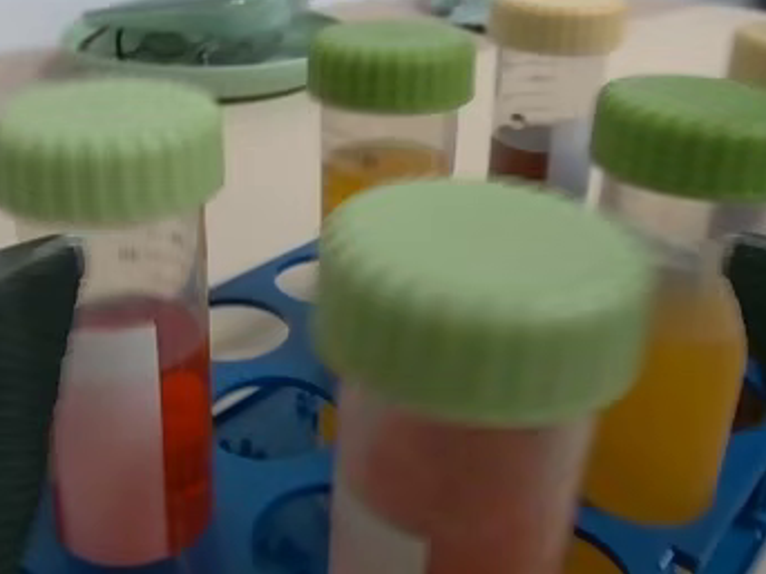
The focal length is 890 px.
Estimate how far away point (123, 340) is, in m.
0.131
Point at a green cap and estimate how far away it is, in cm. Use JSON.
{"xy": [485, 302], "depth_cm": 8.0}
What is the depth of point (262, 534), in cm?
15.0
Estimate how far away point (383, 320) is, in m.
0.084
